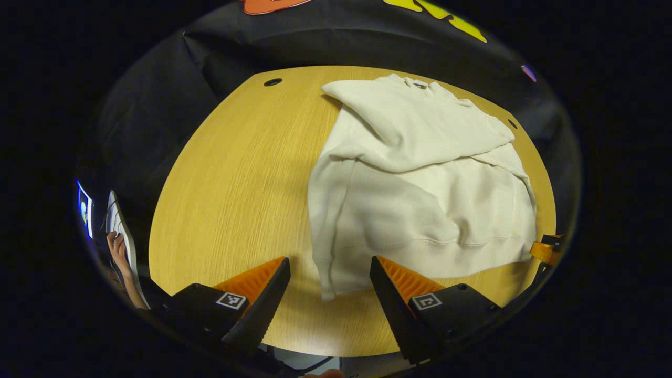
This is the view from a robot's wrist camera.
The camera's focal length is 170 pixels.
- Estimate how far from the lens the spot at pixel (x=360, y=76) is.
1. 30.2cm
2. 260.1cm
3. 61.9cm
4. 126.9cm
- 1
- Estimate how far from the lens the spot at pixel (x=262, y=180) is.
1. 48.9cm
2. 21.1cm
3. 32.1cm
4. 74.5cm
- 2
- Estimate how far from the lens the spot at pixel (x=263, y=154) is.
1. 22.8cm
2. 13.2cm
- 1
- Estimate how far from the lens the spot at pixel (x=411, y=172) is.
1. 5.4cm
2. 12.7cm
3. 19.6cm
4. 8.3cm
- 3
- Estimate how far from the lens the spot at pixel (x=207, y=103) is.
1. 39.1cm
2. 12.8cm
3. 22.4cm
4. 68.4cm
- 1
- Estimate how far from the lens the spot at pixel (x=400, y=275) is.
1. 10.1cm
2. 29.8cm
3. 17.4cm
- 1
